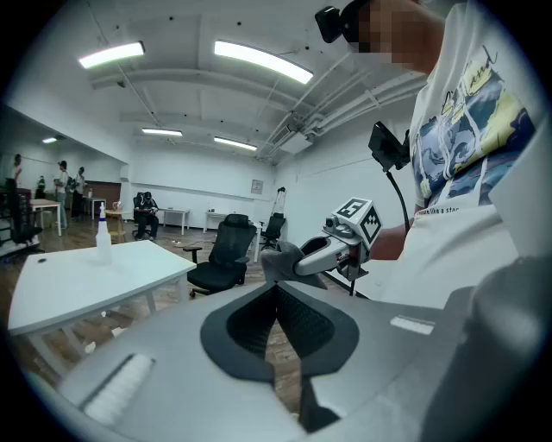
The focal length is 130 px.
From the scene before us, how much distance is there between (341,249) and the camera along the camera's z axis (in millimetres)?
201

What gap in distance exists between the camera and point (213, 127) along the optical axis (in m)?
3.06

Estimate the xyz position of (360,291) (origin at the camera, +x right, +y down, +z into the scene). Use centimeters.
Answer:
(130.5, 113.2, 165.4)

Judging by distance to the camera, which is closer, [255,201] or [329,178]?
[329,178]

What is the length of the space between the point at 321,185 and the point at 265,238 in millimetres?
2249

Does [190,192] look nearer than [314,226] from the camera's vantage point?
No

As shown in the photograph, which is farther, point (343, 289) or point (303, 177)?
point (303, 177)

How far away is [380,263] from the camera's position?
146.4 cm

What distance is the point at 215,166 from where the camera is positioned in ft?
13.75

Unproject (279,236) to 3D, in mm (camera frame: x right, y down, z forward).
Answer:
(98, 544, 3752)

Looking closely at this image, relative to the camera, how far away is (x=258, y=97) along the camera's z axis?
6.453ft

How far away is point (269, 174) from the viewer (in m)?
5.00

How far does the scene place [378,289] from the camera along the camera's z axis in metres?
1.41

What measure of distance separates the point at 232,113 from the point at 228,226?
293.1 cm

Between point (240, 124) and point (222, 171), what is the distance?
1.79 m

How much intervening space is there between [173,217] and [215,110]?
365.2 cm

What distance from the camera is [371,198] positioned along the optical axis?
5.523ft
